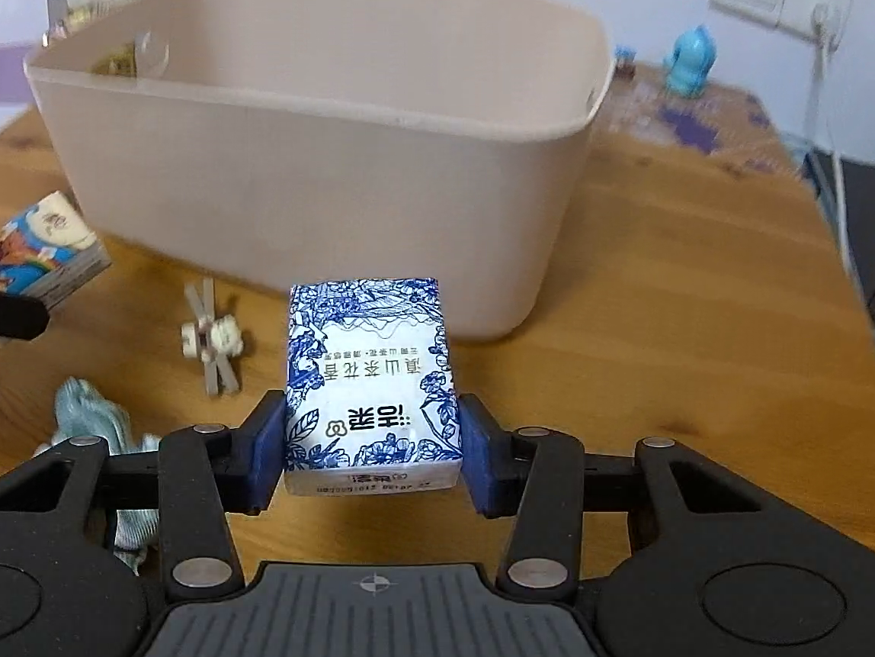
1. If the blue-and-white floral tissue pack at [370, 389] and the blue figurine were towed in a line straight toward the camera, would the blue figurine be in front?
(A) no
(B) yes
A
2. In the camera's view, should the gripper head right or left to get from the blue-and-white floral tissue pack at [370, 389] to the blue figurine?
(A) left
(B) right
B
3. Would a person facing the camera see the blue figurine to the left of the blue-and-white floral tissue pack at [370, 389]?
(A) yes
(B) no
A
4. If pixel size alone were used to judge real size, would that method overestimate or underestimate the bear pack at [31, 259] relative to the blue-and-white floral tissue pack at [370, 389]?
(A) overestimate
(B) underestimate
B
5. After setting the jaws for the bin at [317, 191] and then reaching for the blue-and-white floral tissue pack at [370, 389], is the jaw gap too wide or too narrow?
(A) too wide
(B) too narrow
A
6. Is the statement that the blue-and-white floral tissue pack at [370, 389] outsizes the bin at [317, 191] in real life untrue?
(A) yes
(B) no
A
